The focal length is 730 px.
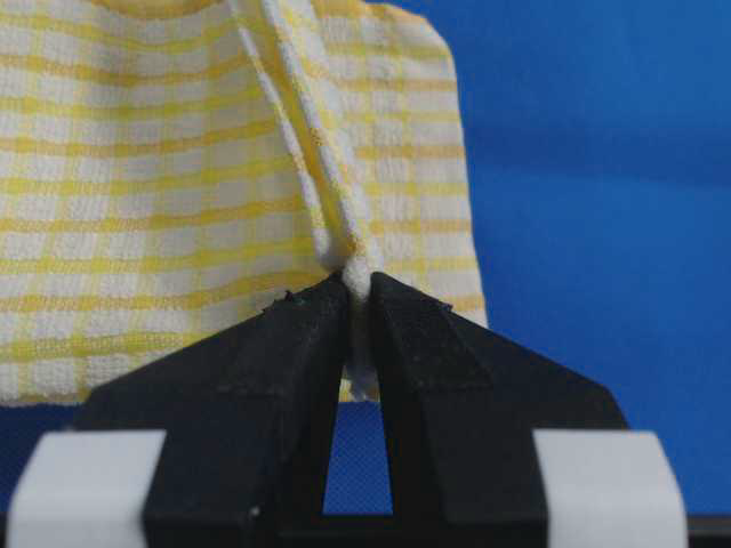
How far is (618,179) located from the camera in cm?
25.5

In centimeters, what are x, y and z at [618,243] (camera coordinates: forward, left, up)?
(24.7, -9.0, 0.9)

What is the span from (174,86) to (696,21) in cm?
20.5

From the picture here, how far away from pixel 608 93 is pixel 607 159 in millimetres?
27

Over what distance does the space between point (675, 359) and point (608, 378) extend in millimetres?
26

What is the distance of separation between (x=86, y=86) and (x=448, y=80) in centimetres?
11.0

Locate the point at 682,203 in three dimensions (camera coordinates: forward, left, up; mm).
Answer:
(257, -117, 23)

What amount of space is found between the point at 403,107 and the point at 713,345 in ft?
0.42

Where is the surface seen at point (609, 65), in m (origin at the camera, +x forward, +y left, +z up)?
(0.269, -0.095, 0.076)

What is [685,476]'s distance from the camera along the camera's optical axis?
22.3 centimetres

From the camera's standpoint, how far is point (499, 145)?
25.0cm

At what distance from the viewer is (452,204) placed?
8.63 inches

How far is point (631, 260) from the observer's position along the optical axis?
24.5cm

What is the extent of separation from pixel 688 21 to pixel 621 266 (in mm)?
111

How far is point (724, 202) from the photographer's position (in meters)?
0.26

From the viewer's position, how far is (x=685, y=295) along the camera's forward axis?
0.24m

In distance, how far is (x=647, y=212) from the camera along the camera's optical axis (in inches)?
9.96

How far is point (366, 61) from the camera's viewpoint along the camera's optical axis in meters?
0.23
